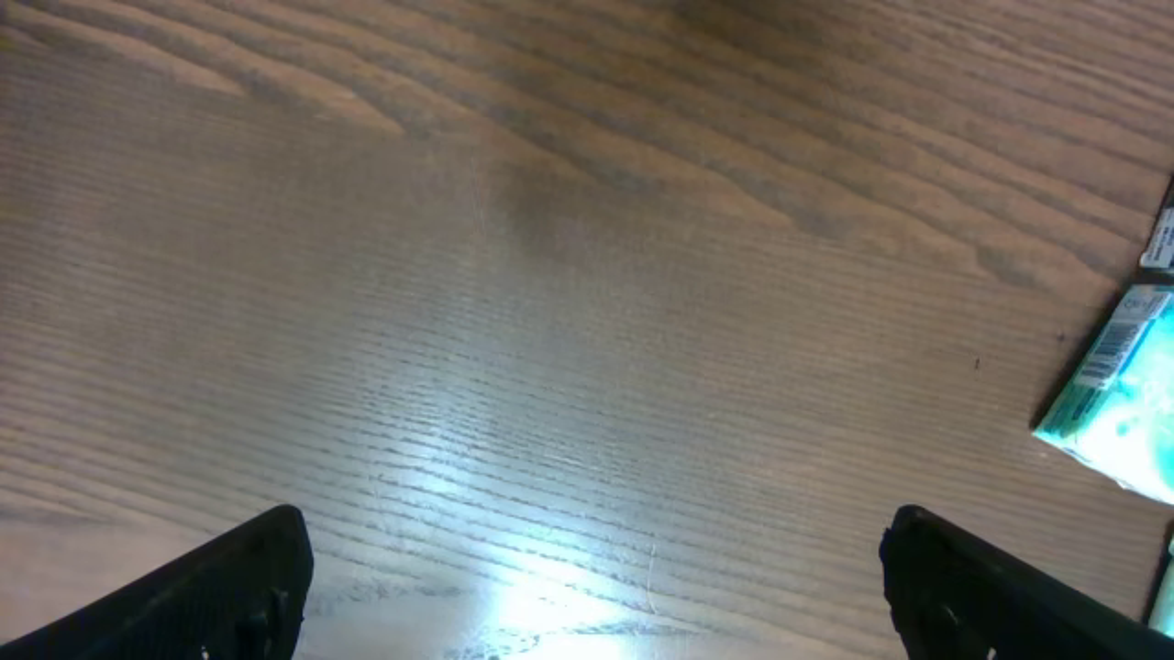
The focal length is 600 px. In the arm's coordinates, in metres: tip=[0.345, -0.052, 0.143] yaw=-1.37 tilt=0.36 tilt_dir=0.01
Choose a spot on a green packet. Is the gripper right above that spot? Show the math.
Green packet: at (1107, 422)
Spot straight below the gripper: (563, 373)
Offset right in the image: about 0.216 m
Offset up in the image: about -0.015 m
Image right, in the arm's axes = (cos(yaw), sin(yaw)) = (cos(-1.37), sin(-1.37)) = (0.199, -0.980)
Image up, in the arm's axes = (-sin(yaw), cos(yaw)) = (0.980, 0.199)
Move = offset right * image right + offset up * image up = 0.216 * (0.199, -0.980) + (-0.015) * (0.980, 0.199) = (0.028, -0.215) m
Target = tip + move = (0.345, -0.052) + (0.028, -0.215) = (0.373, -0.267) m
Length of the move = sqrt(0.028^2 + (-0.215)^2) = 0.217 m
Lined up (within 0.02 m)? 0.217 >= 0.02, so no
